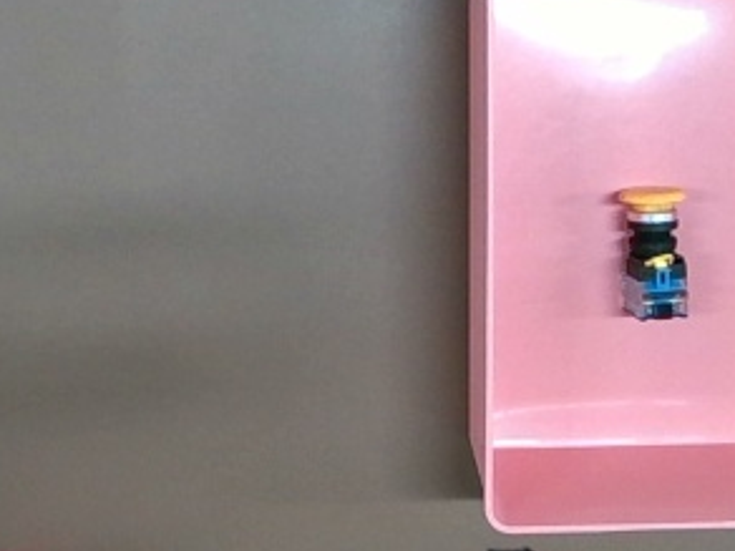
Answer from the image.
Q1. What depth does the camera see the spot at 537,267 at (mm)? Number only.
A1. 640

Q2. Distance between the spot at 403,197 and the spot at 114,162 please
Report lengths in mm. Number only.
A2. 185

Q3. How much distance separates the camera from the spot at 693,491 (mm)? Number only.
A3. 612

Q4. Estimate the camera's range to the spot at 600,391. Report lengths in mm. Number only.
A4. 661

